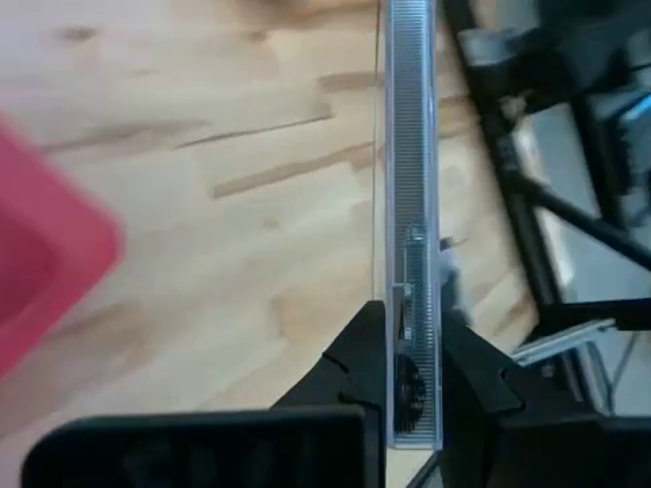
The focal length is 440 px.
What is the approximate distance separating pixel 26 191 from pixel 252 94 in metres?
0.185

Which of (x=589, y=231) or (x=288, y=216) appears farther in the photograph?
(x=589, y=231)

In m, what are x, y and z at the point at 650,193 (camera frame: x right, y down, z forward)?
(0.758, -0.120, 0.948)

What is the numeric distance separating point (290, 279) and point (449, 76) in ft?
1.279

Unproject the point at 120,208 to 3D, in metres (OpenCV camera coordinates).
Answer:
(-0.134, -0.024, 0.303)

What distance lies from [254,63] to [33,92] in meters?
0.169

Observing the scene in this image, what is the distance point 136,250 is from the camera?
0.305 m

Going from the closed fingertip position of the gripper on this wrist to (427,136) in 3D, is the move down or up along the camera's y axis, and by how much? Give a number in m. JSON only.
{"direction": "up", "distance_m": 0.042}

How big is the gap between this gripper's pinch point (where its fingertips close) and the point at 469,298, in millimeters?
465

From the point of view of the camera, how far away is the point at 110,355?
0.936ft

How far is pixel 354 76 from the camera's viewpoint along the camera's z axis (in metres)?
0.467

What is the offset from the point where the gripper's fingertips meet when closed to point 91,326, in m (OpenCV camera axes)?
(-0.163, 0.030, 0.173)

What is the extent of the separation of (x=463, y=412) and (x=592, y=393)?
0.778 metres

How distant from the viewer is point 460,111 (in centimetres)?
59.3

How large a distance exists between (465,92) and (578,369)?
477 millimetres

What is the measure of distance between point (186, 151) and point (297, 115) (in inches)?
4.60

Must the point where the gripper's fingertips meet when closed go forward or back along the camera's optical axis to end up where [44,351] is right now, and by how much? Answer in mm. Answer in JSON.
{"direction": "forward", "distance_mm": 157}

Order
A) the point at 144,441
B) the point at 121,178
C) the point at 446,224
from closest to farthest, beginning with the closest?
the point at 144,441 → the point at 121,178 → the point at 446,224

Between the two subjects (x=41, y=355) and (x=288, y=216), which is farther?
(x=288, y=216)

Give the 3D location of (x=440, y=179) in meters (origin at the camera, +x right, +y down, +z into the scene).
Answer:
(0.145, -0.081, 0.541)

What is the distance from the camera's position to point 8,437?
0.818 ft

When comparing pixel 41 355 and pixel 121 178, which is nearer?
pixel 41 355

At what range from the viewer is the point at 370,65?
486mm

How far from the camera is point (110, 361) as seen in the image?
0.934 feet

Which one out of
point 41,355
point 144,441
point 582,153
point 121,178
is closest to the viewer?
point 144,441

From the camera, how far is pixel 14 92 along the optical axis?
27.6cm

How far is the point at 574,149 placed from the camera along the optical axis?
2.790 feet
